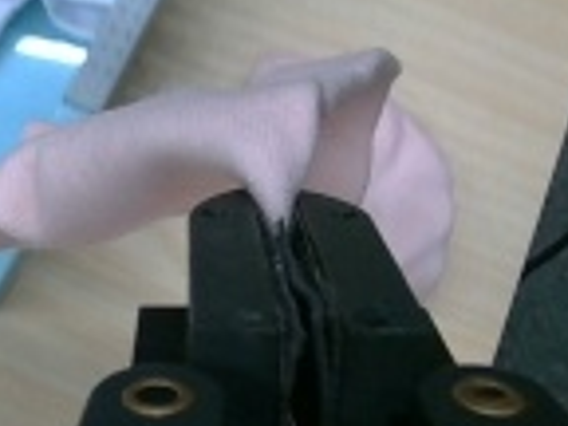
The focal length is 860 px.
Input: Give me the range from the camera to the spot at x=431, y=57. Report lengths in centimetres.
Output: 33.5 centimetres
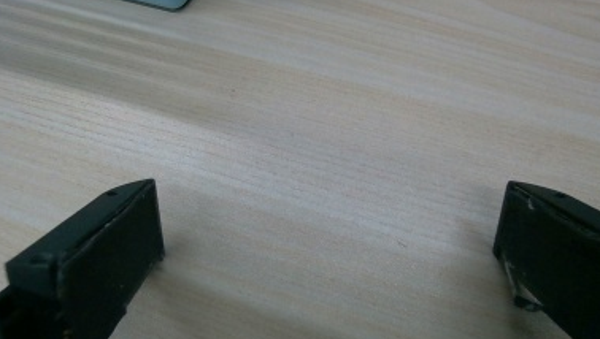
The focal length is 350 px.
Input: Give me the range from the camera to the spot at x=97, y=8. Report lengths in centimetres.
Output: 14.1 centimetres
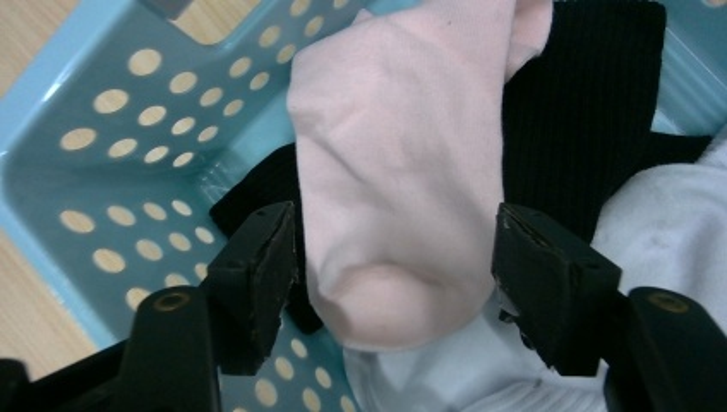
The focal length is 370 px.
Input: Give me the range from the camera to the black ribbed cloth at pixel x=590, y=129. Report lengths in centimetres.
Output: 12.7 centimetres
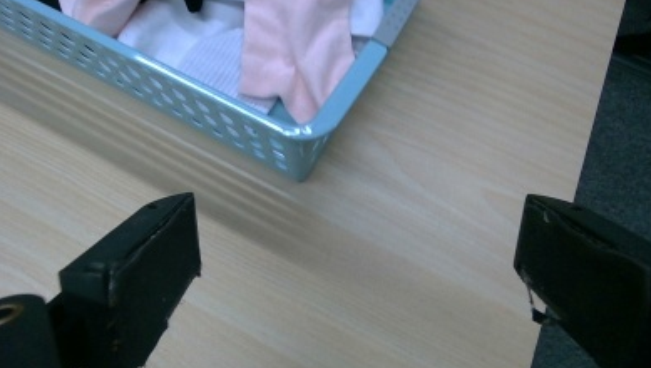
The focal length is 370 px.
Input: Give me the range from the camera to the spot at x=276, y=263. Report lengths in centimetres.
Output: 21.8 centimetres
